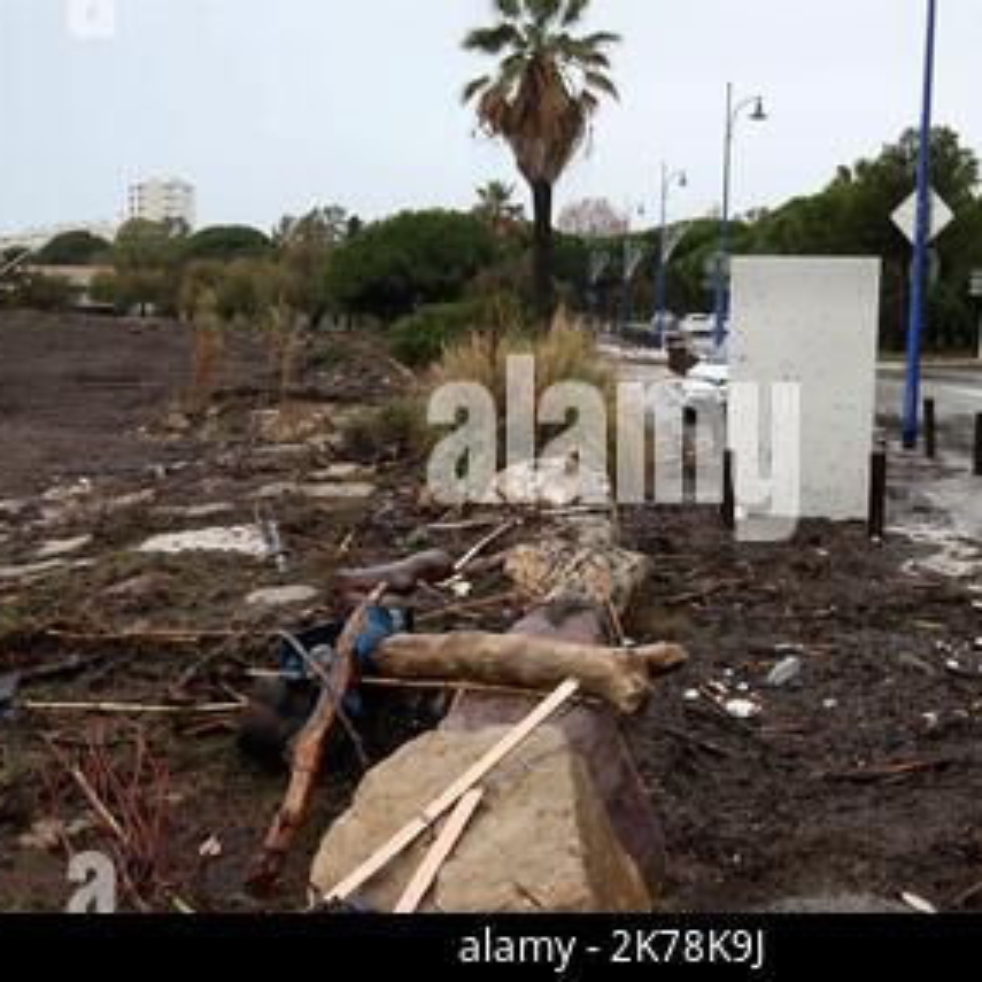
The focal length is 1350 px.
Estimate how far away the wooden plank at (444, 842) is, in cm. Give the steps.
Edge pixels: (477, 786), (403, 912)
True size ~ 44.4 cm
Size in pixels = sqrt((477 - 403)**2 + (912 - 786)**2) = 146 px
Depth = focal length * true size / size in pixels = 1350 * 44.4 / 146 = 410.5 cm
